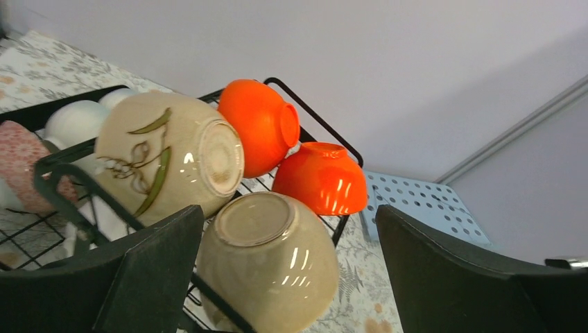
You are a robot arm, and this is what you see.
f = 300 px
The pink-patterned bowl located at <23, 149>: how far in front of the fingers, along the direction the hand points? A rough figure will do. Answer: About 13 centimeters.
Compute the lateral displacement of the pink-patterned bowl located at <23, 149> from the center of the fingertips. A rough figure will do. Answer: Best guess: 28 centimeters left.
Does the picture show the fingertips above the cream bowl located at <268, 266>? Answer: Yep.
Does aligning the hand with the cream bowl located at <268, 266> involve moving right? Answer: nope
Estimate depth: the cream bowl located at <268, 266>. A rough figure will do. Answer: 19 centimeters from the camera.
